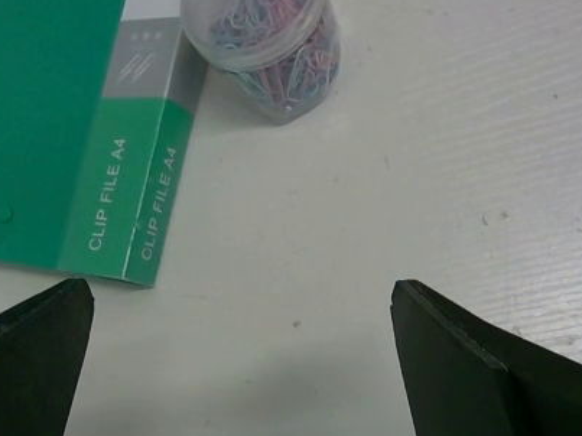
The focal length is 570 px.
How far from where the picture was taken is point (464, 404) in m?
0.099

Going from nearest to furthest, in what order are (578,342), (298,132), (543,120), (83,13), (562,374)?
1. (562,374)
2. (578,342)
3. (543,120)
4. (298,132)
5. (83,13)

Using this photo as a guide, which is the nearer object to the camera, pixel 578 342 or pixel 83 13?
pixel 578 342

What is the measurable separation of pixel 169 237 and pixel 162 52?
8.5cm

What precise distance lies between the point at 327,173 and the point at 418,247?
0.164 ft

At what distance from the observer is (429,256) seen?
228 millimetres

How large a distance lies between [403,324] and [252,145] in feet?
0.454

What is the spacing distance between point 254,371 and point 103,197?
0.101 m

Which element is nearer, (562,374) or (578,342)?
(562,374)

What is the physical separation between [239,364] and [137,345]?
0.047 meters

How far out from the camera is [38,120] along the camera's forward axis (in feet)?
0.882

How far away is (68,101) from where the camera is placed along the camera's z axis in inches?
10.49

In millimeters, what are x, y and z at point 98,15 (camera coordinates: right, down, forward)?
(-95, -101, 277)

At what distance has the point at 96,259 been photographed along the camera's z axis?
0.238 meters

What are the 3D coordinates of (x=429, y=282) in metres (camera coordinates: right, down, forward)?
(0.055, 0.025, 0.226)

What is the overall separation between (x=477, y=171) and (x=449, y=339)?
142mm

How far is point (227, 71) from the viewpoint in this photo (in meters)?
0.221

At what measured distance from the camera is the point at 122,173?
246mm

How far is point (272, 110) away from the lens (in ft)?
0.814

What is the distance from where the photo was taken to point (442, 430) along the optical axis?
11.1 centimetres

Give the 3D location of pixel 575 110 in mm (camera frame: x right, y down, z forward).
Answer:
(114, -43, 232)

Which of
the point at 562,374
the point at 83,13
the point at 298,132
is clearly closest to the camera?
the point at 562,374

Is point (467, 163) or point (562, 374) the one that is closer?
point (562, 374)
